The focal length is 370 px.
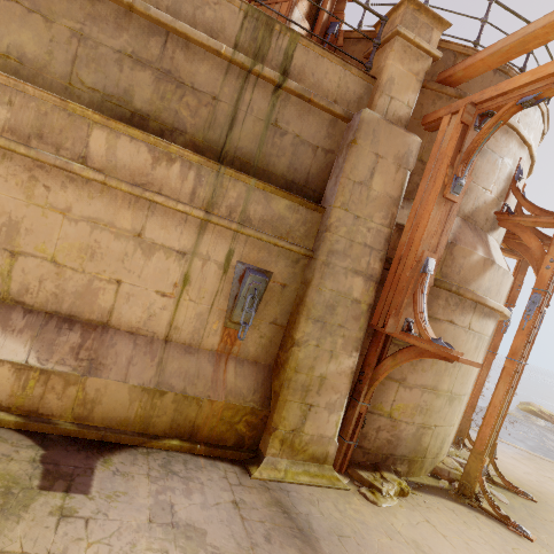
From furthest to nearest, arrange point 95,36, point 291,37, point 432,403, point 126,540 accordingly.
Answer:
1. point 432,403
2. point 291,37
3. point 95,36
4. point 126,540

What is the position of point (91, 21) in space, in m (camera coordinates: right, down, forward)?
(-2.24, -3.05, 4.49)

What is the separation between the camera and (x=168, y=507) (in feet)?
11.7

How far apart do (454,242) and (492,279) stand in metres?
1.17

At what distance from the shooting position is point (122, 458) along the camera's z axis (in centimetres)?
410

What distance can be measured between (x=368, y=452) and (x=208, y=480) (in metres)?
2.95

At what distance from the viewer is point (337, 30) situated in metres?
6.69

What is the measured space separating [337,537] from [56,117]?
5833 mm

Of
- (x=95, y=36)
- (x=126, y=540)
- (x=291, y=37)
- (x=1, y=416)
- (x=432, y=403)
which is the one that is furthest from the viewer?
(x=432, y=403)

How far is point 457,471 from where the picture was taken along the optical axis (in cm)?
680

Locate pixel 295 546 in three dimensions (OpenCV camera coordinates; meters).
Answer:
(0.19, 2.80, 3.64)

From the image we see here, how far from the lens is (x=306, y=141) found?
5608 mm

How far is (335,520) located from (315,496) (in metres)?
0.44

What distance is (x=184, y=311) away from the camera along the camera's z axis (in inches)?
197

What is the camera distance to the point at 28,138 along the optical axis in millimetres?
4194

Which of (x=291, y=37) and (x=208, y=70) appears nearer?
(x=208, y=70)

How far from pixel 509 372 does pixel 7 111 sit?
317 inches

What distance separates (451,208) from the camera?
5.46 meters

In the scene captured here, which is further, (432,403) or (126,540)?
(432,403)

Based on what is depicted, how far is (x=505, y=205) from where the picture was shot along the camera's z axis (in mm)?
7085

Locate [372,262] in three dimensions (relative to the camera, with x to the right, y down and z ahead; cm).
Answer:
(139, -20, 557)

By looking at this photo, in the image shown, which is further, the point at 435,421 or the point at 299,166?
the point at 435,421

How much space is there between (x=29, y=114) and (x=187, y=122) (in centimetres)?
184
